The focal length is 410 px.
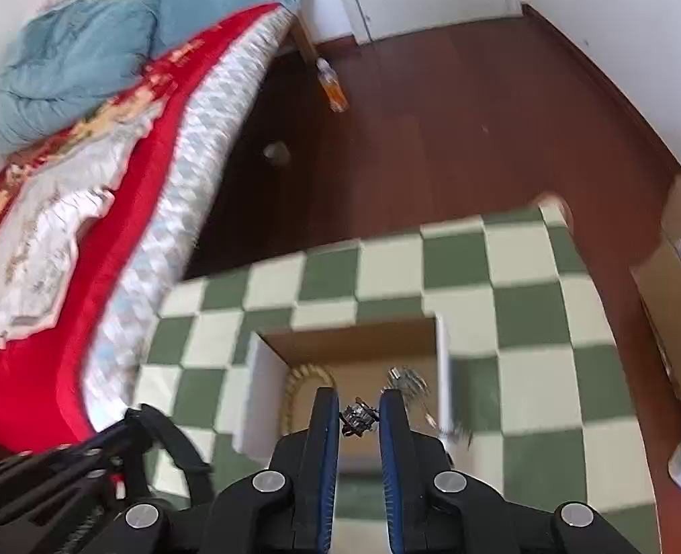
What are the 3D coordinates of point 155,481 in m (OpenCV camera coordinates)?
(-0.212, 0.227, 0.394)

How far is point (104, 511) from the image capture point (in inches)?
3.84

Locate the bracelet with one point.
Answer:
[304,376]

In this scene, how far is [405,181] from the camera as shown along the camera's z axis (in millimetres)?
1184

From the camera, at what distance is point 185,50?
1.40 meters

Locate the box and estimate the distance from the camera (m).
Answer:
[445, 369], 0.302 m

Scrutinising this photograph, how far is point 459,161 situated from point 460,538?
1224 mm

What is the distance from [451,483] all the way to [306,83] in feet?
6.62

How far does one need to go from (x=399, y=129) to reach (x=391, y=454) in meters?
1.40

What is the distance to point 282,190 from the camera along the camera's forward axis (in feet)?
4.43

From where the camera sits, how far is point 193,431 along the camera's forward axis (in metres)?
0.42

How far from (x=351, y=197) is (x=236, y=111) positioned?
430 millimetres

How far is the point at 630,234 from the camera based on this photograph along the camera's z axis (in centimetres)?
84.0

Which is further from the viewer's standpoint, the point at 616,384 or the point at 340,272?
the point at 340,272

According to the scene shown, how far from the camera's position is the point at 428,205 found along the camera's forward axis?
3.612 feet

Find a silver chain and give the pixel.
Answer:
(358, 416)

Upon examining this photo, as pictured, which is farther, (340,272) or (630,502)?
(340,272)

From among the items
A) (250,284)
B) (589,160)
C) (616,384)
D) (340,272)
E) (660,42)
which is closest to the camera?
(616,384)

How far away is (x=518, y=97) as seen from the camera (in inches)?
50.61

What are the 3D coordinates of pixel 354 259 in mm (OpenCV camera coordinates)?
(17, -21, 488)
